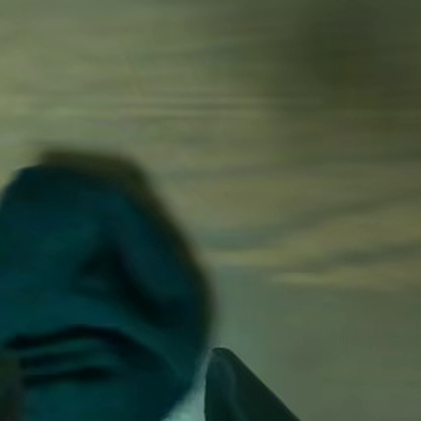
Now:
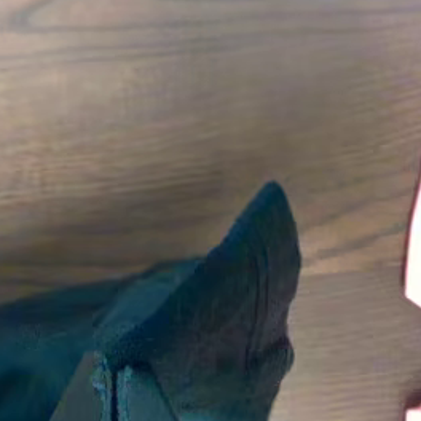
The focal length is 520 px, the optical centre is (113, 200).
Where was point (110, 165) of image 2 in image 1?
[51, 73]
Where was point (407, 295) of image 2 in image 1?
out of view
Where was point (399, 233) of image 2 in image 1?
out of view
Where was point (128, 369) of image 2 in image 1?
on the gripper
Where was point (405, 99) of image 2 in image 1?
out of view
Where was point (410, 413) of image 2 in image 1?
out of view
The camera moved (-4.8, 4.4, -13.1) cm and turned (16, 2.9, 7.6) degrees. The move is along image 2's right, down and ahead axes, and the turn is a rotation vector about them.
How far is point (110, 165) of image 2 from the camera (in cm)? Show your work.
Same point in image 1: (51, 73)
Lens distortion: small
Corrected for the turn = (51, 73) rotated by (-16, -2.9, -7.6) degrees = (20, 231)
Parallax in x = 20 - 110 = -90 px
Pixels from centre = 20 - 113 = -93 px
Depth = (focal length × move right - pixels from centre × move ahead) / parallax = (520 × (-4.8) - (-93) × (-13.1)) / (-90) = (-2496 - 1218.3) / (-90) = -3714.3 / (-90) = 41.3 cm
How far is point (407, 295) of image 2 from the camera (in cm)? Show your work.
Same point in image 1: out of view, so can't triangulate
Depth ≈ 35.7 cm
